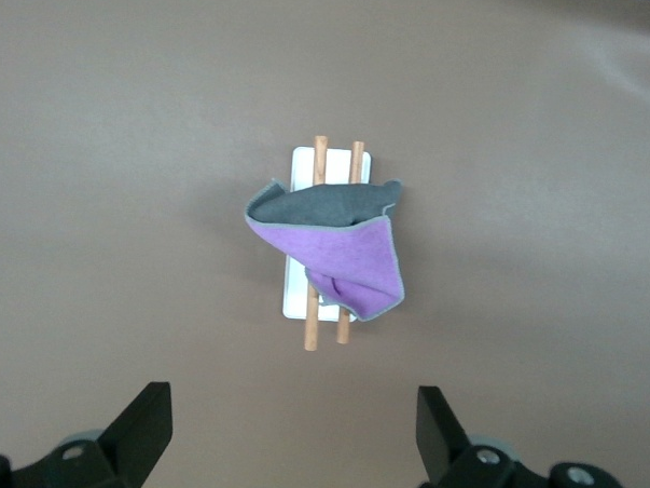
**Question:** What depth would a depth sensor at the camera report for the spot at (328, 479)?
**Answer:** 0.636 m

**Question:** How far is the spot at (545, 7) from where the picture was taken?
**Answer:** 0.573 m

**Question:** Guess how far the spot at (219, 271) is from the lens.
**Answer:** 0.600 m

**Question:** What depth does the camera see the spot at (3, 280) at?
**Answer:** 0.592 m

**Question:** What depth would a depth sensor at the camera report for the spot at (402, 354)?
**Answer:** 0.618 m

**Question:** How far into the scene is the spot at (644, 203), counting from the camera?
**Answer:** 0.602 m

